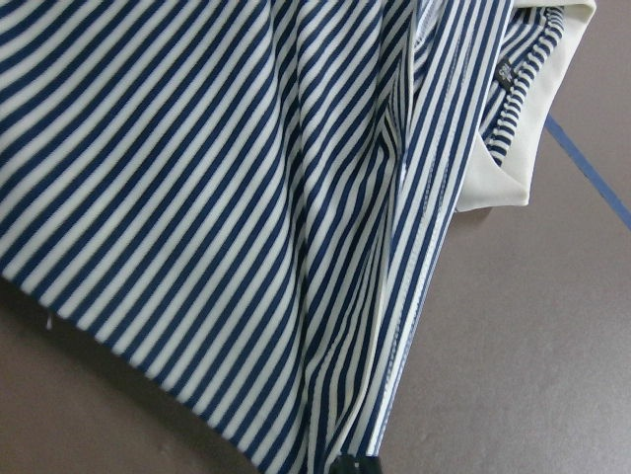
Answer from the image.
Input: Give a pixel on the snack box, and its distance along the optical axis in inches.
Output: Not visible
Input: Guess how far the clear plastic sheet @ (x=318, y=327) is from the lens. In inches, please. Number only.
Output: Not in the image
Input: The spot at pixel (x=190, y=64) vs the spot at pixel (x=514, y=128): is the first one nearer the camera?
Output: Yes
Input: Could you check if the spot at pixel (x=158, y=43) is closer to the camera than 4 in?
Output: No
